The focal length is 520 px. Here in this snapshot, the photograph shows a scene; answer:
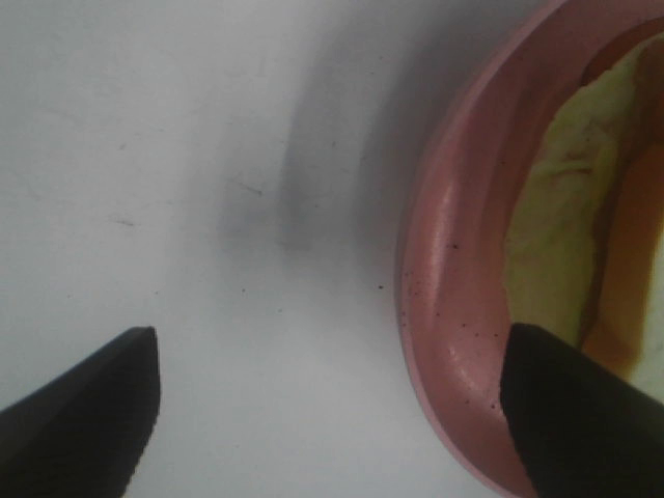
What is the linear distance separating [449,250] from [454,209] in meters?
0.016

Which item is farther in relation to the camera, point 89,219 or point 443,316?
point 443,316

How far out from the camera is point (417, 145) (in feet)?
0.611

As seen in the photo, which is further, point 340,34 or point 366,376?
point 366,376

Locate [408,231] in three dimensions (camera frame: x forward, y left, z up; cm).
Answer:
(18.4, -2.7, -0.1)

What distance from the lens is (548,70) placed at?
0.176 meters

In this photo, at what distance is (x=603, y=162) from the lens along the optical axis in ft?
0.531

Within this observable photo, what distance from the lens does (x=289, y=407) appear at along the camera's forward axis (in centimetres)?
20.7

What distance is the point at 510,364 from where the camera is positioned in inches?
4.63

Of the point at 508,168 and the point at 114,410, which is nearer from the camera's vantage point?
the point at 114,410

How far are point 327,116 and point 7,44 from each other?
0.331 ft

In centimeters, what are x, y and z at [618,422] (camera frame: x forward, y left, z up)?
(7.9, -4.4, -2.9)

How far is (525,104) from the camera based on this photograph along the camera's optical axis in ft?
0.593

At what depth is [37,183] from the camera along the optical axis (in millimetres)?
172

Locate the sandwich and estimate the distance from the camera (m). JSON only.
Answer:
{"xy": [551, 206], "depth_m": 0.171}

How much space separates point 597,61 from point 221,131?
12.7 cm

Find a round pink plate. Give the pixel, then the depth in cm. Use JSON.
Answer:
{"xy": [445, 271], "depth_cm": 19.5}

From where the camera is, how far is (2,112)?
165 millimetres

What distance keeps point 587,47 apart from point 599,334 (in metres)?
0.094
